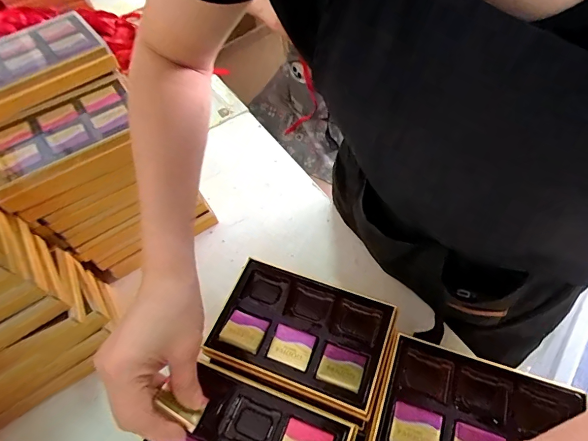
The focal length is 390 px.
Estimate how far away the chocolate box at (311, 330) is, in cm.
37.4
